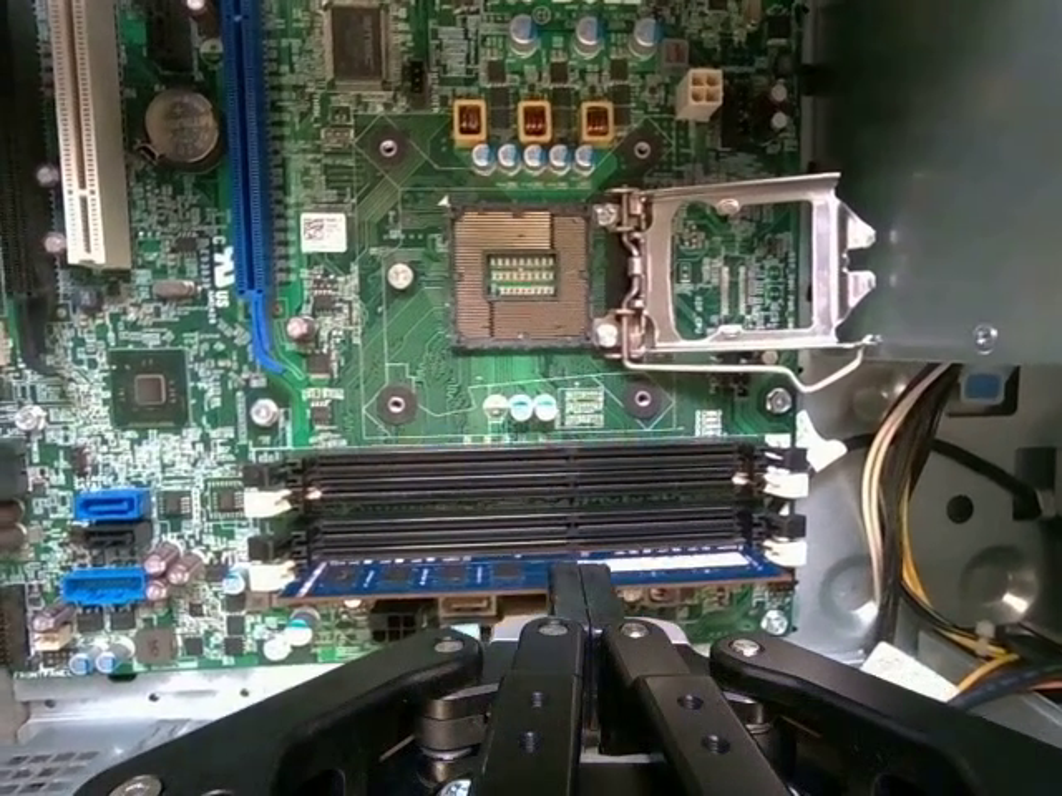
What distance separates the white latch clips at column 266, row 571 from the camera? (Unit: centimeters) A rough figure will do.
18 centimeters
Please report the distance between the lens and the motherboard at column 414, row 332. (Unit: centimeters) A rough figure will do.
20 centimeters
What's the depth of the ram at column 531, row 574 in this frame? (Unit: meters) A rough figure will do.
0.19 meters
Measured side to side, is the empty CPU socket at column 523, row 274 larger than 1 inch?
Yes
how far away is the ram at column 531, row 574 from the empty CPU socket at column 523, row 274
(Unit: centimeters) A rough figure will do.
9 centimeters
